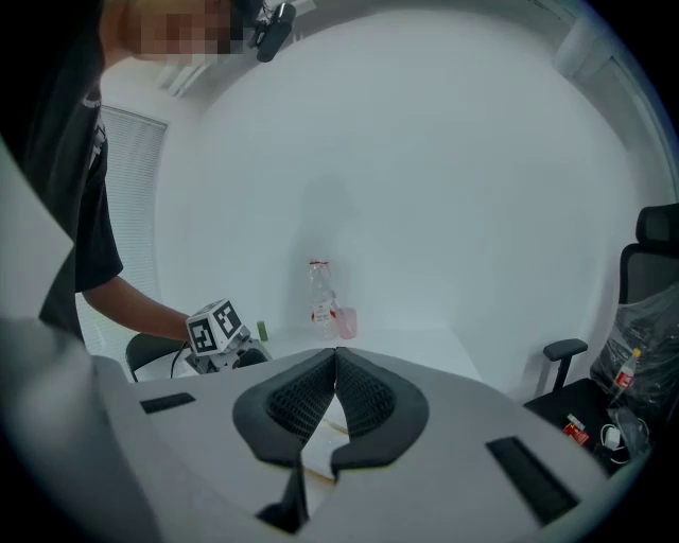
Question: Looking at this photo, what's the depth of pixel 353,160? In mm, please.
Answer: 502 millimetres

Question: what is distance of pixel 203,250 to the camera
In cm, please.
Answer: 84.4 centimetres

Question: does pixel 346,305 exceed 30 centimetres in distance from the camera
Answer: yes

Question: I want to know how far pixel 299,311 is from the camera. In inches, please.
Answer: 25.4 inches

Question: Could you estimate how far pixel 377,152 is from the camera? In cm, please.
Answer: 47.1 centimetres

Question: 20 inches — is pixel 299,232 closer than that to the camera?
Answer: no

